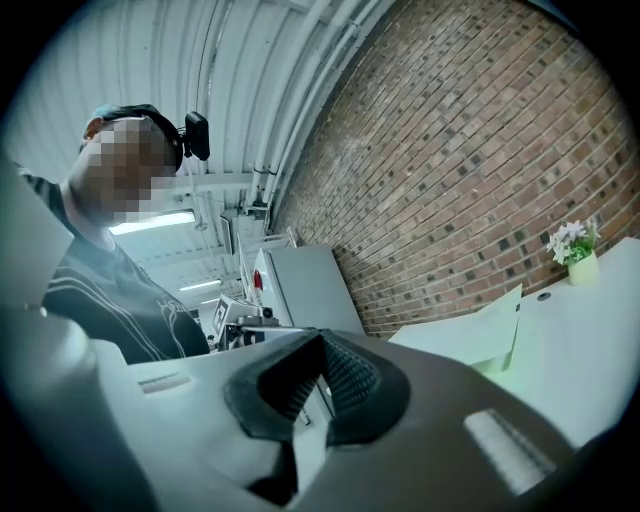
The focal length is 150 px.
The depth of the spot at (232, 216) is 212.2 cm.
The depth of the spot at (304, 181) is 149.2 cm.
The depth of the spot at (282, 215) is 214.3 cm.
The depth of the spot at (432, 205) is 60.7 cm.
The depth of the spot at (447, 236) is 57.5 cm.
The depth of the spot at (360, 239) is 103.2 cm.
